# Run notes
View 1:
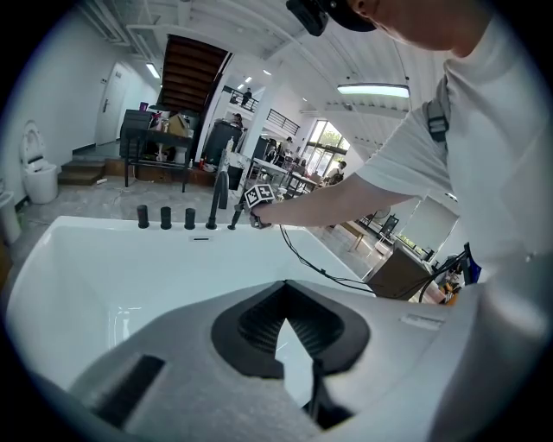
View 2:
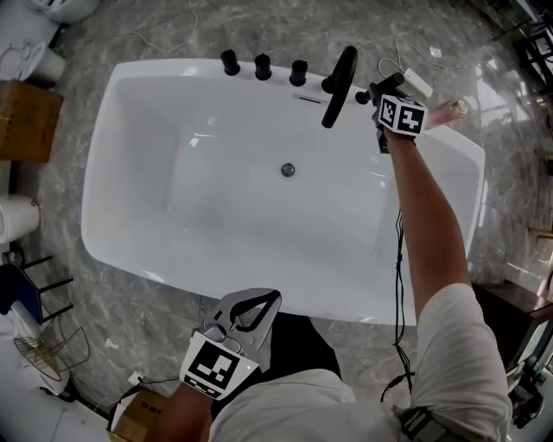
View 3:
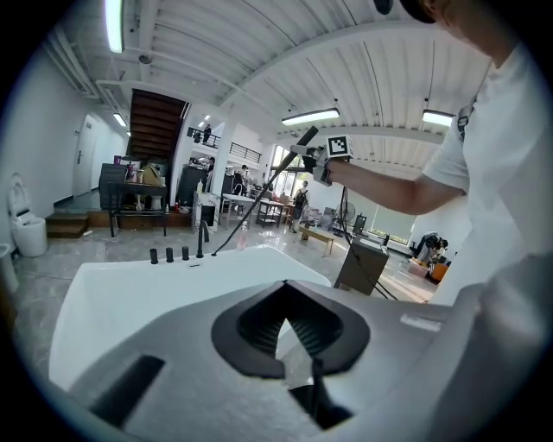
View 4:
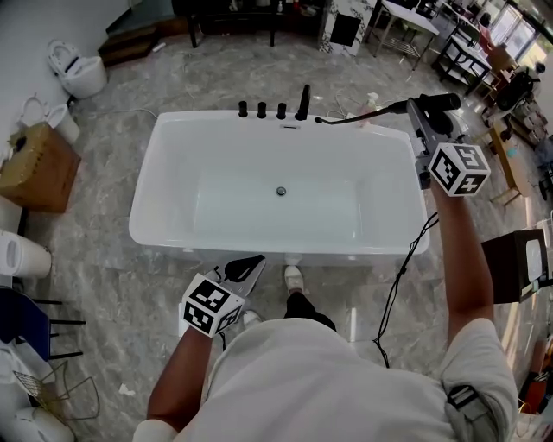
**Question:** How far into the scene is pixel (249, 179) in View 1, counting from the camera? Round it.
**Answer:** Roughly 3.1 m.

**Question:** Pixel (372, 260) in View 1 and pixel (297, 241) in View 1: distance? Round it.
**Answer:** Roughly 2.6 m.

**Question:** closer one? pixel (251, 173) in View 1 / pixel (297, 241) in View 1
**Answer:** Pixel (297, 241) in View 1.

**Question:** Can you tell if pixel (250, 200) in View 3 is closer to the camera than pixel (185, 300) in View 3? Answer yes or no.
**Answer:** No.

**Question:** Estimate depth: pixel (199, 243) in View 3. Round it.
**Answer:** Roughly 0.8 m.

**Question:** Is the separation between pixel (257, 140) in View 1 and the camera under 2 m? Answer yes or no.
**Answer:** No.

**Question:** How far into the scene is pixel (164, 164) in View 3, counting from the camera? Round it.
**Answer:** Roughly 2.5 m.

